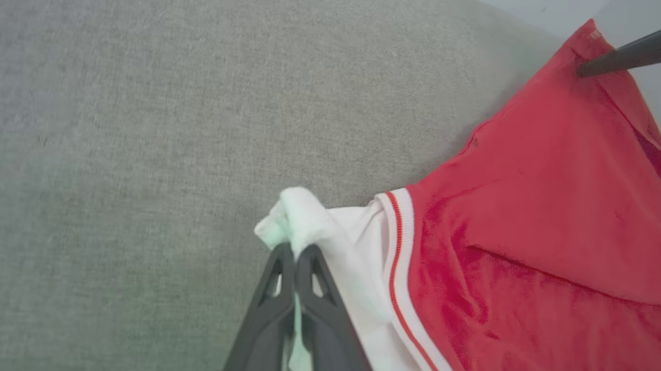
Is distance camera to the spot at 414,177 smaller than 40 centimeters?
Yes.
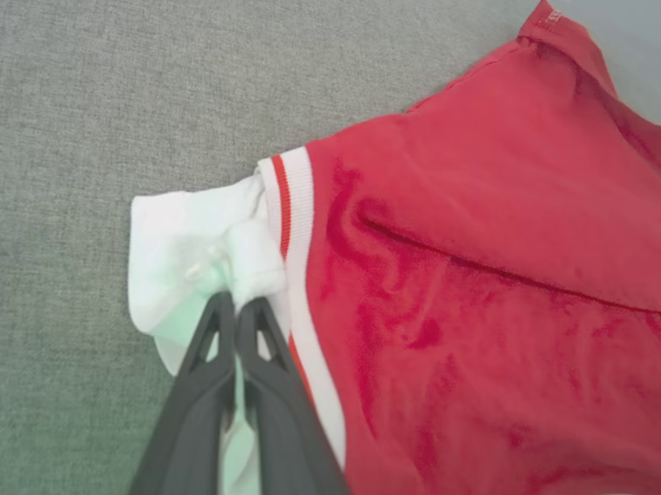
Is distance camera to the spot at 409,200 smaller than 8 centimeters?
No.
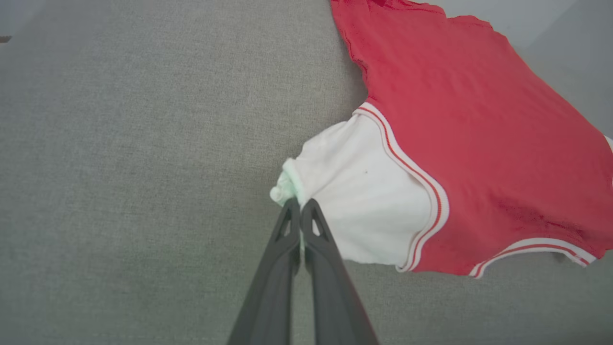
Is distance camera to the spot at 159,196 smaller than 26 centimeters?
Yes.
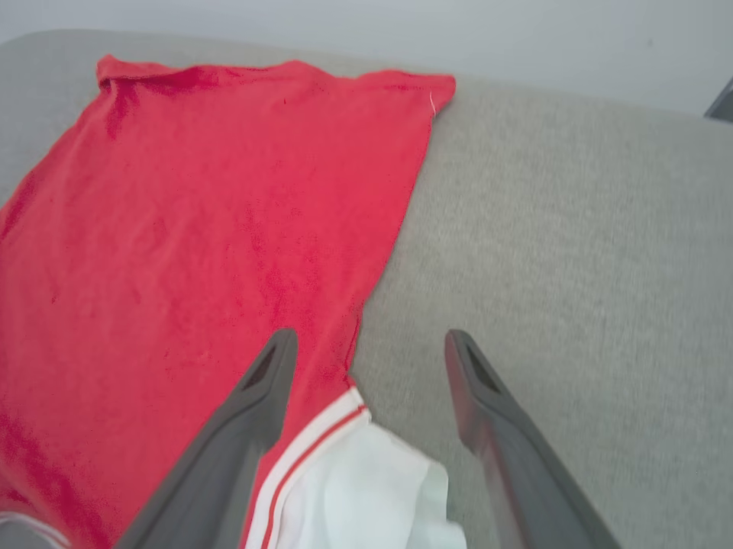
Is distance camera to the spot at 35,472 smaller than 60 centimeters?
Yes.
